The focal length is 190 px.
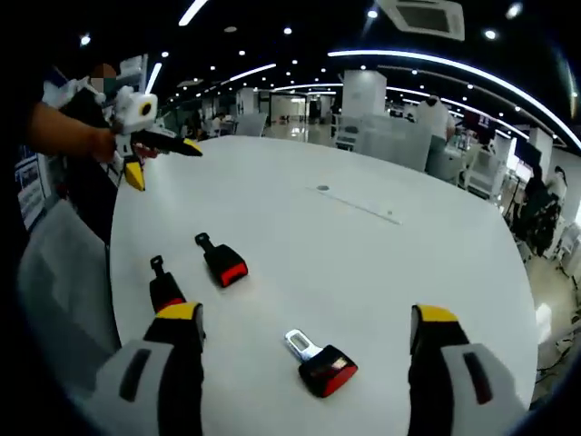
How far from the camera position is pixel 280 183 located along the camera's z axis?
0.601 meters

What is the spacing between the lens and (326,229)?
39.5cm

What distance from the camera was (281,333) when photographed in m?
0.208

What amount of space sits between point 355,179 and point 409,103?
6.612 m

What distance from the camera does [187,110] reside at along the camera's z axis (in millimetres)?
4978

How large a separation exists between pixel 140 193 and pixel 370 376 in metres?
0.867

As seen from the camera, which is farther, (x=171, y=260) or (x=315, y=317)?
(x=171, y=260)

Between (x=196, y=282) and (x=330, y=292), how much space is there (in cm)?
20.9

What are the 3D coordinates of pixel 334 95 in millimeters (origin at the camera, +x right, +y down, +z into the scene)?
(1178, -4102, 5143)

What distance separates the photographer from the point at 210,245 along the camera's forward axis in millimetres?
335

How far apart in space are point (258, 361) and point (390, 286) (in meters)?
0.222

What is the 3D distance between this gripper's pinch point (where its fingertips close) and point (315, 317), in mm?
122

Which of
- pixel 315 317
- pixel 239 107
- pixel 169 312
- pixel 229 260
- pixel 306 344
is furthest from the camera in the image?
pixel 239 107

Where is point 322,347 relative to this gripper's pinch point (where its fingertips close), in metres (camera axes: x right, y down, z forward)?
(0.025, 0.086, 0.067)

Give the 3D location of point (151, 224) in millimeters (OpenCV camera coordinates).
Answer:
(-382, 5, 392)

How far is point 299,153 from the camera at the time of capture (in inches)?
38.81

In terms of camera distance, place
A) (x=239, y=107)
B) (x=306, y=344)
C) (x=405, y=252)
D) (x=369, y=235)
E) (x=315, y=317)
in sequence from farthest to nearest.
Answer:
(x=239, y=107) → (x=369, y=235) → (x=405, y=252) → (x=315, y=317) → (x=306, y=344)

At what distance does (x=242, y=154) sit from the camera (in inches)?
37.66

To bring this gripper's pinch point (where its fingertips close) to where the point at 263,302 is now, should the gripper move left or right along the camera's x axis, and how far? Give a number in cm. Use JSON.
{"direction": "left", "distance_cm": 5.2}

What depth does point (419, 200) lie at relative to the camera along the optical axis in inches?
21.52

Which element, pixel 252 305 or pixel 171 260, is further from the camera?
pixel 171 260

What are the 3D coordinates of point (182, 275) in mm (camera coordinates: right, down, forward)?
(-195, 89, 272)

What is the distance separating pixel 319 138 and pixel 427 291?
17.506ft

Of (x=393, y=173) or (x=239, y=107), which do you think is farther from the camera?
(x=239, y=107)

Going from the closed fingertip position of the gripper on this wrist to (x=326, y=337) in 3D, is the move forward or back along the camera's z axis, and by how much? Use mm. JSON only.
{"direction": "forward", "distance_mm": 78}

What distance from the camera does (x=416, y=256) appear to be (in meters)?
0.324

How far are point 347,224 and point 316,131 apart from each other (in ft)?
18.284
